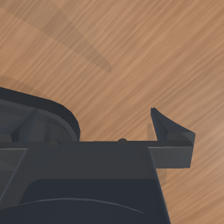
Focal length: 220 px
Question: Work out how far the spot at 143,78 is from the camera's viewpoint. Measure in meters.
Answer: I'd say 0.171m.

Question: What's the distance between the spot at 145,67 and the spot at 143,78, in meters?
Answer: It comes to 0.009m.

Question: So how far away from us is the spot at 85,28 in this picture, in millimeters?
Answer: 151mm, roughly.

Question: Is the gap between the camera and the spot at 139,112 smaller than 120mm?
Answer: No.

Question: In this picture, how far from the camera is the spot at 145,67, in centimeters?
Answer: Around 16.7cm.

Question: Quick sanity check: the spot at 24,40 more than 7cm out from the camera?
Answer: Yes.

